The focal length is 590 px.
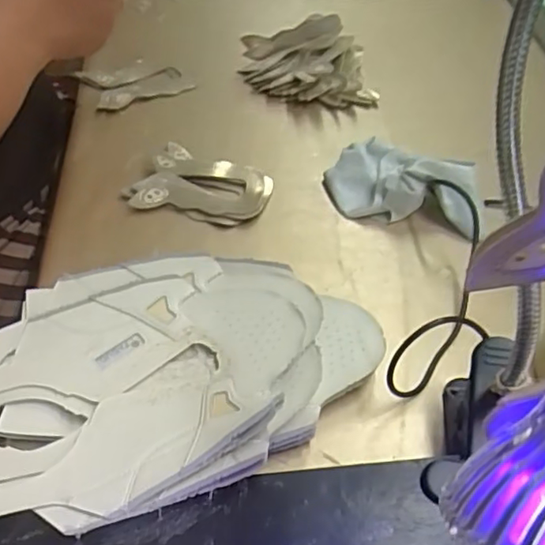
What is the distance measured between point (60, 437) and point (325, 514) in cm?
16.3

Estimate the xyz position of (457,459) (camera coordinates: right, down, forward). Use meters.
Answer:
(0.102, 0.104, 0.327)

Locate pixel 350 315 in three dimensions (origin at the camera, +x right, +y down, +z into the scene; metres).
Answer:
(0.052, 0.031, 0.412)

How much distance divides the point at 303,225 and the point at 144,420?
231mm

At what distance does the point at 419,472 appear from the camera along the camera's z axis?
32.5 cm

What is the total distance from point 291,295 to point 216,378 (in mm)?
81

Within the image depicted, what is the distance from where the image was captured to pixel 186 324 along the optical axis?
398mm

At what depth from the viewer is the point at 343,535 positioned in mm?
301

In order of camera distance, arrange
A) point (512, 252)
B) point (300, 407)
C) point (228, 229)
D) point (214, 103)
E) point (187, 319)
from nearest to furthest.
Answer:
point (512, 252)
point (300, 407)
point (187, 319)
point (228, 229)
point (214, 103)

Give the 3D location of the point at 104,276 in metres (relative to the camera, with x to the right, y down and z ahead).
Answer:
(-0.122, 0.003, 0.425)

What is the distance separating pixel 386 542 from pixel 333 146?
37.5 centimetres

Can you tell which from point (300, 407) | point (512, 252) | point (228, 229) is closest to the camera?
point (512, 252)

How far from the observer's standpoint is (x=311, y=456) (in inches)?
14.24

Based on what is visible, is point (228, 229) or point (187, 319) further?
point (228, 229)

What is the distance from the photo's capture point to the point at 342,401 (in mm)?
386

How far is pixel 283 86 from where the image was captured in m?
0.640

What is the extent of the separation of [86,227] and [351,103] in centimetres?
29.5

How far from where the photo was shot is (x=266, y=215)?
0.514m

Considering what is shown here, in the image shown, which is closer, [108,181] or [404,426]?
[404,426]

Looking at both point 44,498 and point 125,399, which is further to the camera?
point 125,399

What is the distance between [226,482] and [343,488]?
6.6 cm

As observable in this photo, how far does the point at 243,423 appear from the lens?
1.064ft

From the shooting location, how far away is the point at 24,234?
1.829 ft
